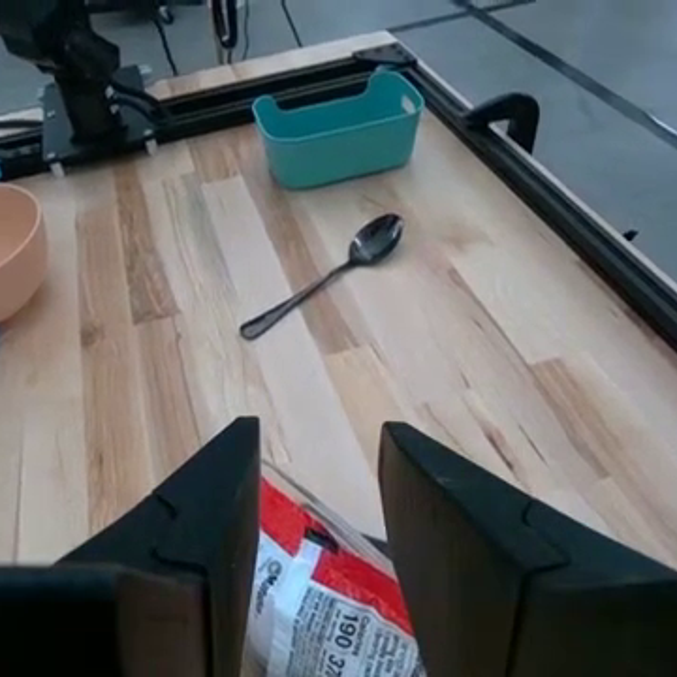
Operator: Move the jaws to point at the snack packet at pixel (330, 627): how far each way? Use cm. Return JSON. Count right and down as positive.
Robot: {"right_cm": 1.1, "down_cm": 10.8}
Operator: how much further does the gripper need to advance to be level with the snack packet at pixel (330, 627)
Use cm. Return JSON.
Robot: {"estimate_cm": 6.3}
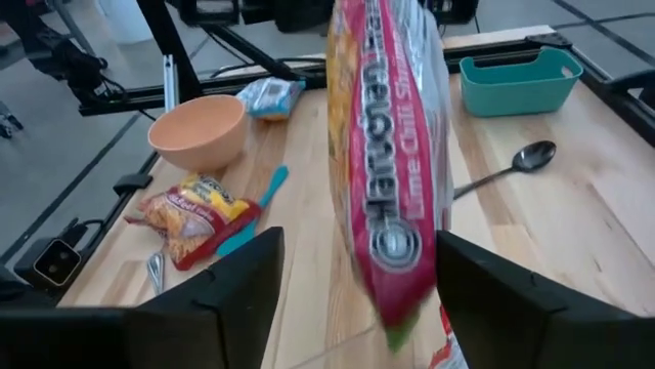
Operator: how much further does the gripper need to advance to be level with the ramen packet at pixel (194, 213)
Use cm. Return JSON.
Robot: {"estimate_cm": 25.8}
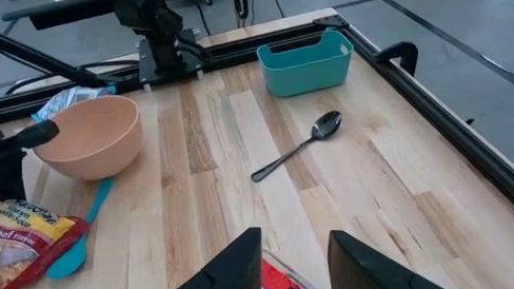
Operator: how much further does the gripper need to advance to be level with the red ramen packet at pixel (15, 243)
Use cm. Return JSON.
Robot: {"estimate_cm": 23.9}
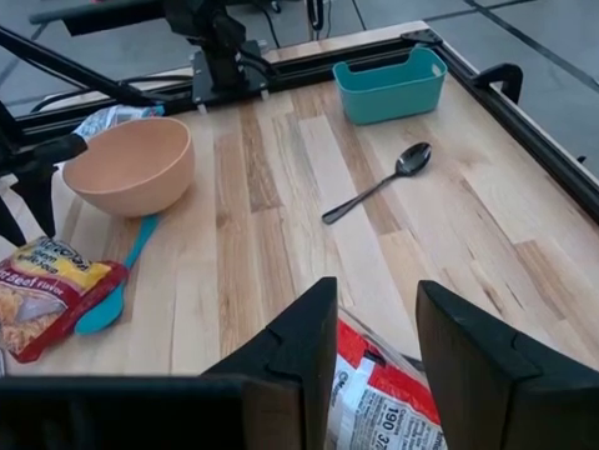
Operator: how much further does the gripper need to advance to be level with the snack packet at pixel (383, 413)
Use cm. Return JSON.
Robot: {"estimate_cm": 6.3}
